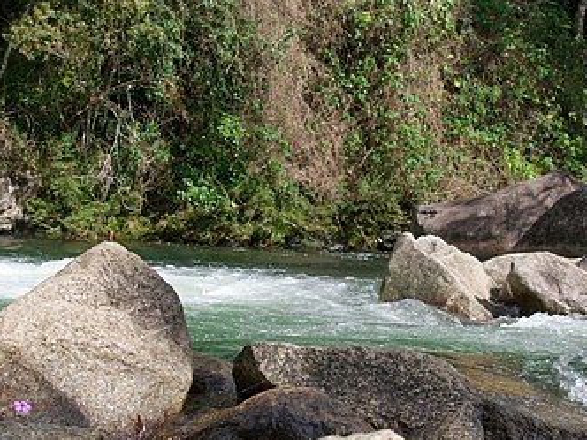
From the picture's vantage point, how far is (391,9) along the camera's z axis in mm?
17707

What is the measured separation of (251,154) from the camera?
1583cm

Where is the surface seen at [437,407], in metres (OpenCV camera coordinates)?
(0.66, 0.86, 4.99)

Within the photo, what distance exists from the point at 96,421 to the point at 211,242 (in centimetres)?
1009

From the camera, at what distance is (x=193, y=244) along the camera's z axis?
48.2ft

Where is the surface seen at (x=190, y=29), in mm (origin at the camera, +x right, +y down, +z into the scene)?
(-1529, -2809, 16324)

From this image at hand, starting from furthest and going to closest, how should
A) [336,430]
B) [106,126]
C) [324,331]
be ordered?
[106,126] → [324,331] → [336,430]

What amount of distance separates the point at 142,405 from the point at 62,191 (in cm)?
1053

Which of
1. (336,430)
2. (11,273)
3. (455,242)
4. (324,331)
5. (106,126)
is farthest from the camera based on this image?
(106,126)

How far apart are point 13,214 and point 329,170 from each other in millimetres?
4627

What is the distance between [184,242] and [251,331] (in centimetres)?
716

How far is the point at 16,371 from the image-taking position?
16.0 feet

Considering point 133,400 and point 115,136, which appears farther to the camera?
point 115,136

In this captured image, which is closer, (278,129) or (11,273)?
(11,273)

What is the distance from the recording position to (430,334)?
791 centimetres

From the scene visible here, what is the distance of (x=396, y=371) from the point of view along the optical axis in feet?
17.3

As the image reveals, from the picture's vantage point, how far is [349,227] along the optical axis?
15524mm

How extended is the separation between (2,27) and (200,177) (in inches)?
162

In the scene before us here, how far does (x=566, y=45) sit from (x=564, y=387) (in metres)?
14.1

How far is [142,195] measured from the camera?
51.2 feet

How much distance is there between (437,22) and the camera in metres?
18.2

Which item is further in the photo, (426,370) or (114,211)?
(114,211)

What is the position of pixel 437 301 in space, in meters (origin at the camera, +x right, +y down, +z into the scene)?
(1.20, 0.68, 9.11)
